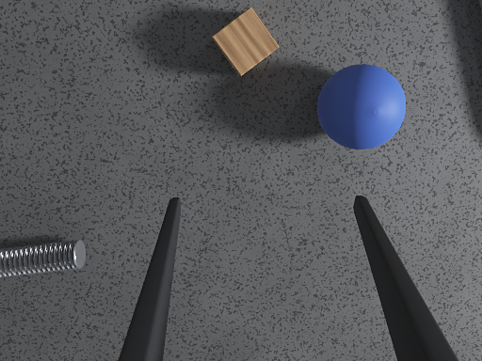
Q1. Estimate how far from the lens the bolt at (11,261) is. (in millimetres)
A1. 209 mm

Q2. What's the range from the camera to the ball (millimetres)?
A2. 180 mm

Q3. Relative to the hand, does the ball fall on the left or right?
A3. right

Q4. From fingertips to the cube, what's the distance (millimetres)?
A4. 88 mm

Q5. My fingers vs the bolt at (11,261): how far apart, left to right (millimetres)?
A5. left 129 mm

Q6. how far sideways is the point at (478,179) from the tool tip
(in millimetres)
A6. right 132 mm

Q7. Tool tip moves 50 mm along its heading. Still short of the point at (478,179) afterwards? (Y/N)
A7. Y

